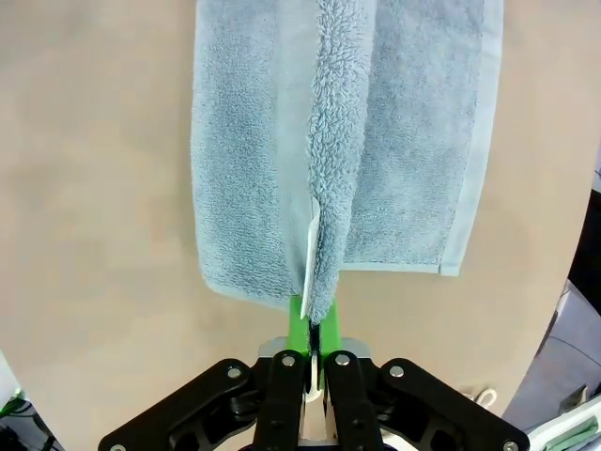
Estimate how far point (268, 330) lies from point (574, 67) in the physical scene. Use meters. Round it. 0.33
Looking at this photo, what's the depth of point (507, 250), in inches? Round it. 10
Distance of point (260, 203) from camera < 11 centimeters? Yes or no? No
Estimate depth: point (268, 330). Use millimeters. 250
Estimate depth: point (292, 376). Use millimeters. 96
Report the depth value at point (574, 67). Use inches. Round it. 7
